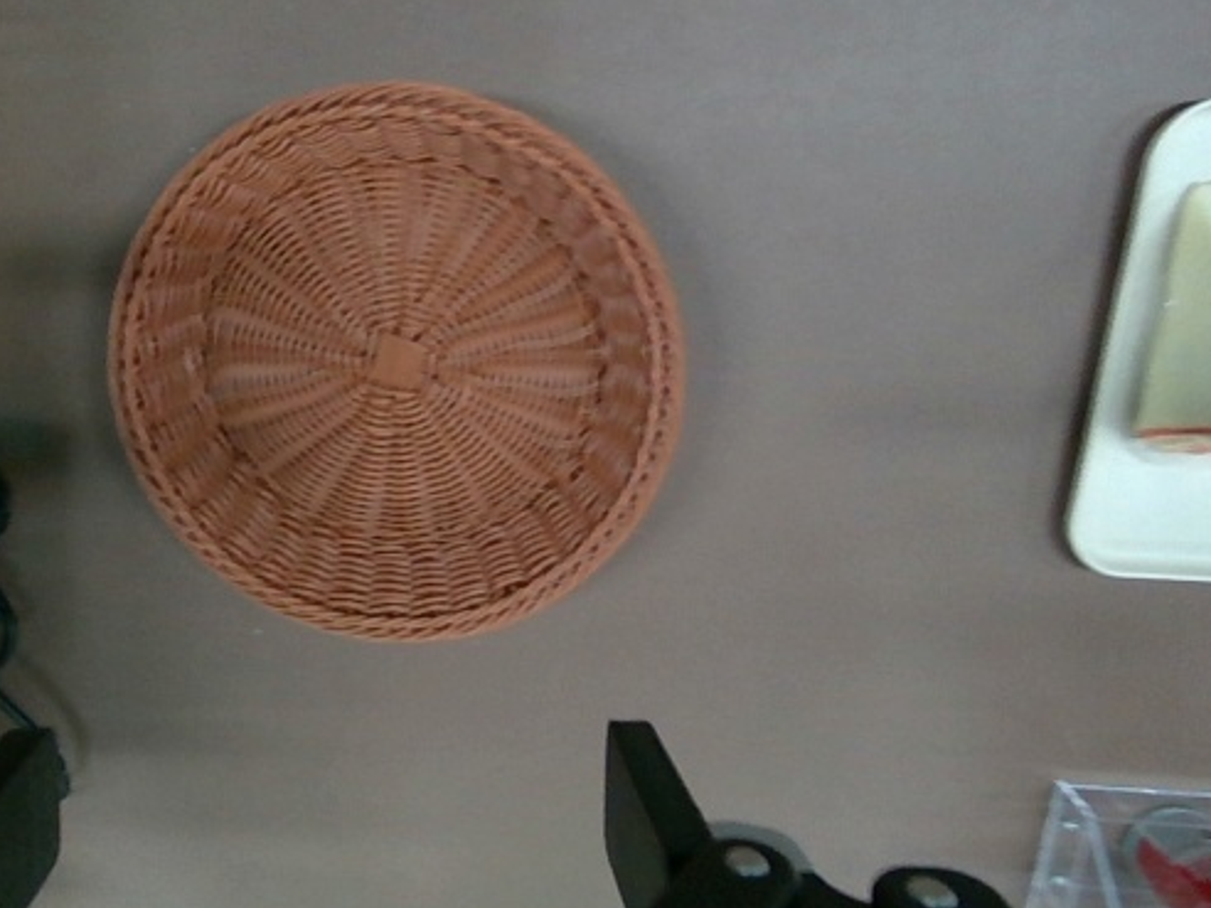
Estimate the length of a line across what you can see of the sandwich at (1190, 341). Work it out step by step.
True size: about 13.8 cm
Edge pixels: (1190, 188), (1190, 449)
Apparent size = 449 - 188 = 261 px
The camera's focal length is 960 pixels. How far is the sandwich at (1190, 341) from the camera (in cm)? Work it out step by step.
Distance = focal length * true size / apparent size = 960 * 13.8 / 261 = 50.8 cm
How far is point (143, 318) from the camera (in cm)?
48.9
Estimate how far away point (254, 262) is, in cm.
51.0
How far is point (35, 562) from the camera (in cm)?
57.8
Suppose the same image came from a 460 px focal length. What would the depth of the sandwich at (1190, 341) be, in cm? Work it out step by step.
Distance = focal length * true size / apparent size = 460 * 13.8 / 261 = 24.3 cm
